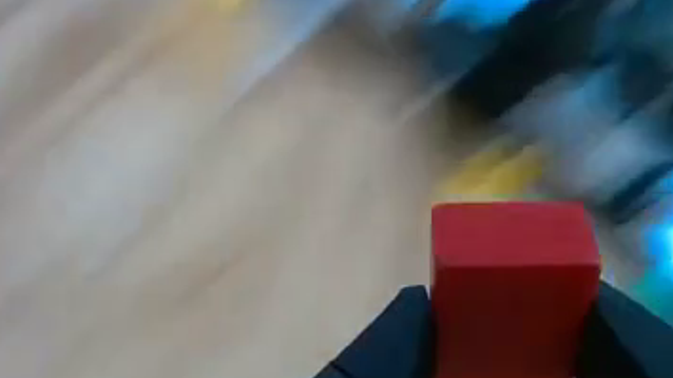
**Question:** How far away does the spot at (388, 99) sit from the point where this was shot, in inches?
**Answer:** 20.6

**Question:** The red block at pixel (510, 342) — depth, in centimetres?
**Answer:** 9.2

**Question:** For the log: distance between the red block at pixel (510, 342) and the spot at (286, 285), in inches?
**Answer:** 11.2

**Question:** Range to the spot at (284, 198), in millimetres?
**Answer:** 404

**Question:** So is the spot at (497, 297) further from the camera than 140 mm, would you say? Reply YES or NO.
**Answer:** NO.

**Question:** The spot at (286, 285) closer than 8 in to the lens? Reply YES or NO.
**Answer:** NO.

